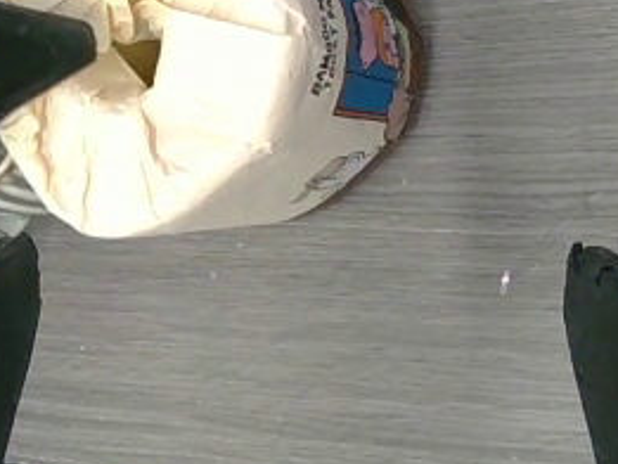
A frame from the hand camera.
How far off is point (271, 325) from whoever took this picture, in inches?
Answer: around 15.1 in
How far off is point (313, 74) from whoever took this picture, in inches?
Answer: around 10.3 in
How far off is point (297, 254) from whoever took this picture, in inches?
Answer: around 14.8 in
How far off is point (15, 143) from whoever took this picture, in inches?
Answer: around 11.2 in
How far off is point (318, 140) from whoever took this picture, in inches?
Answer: around 11.2 in
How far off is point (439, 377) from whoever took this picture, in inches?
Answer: around 14.1 in
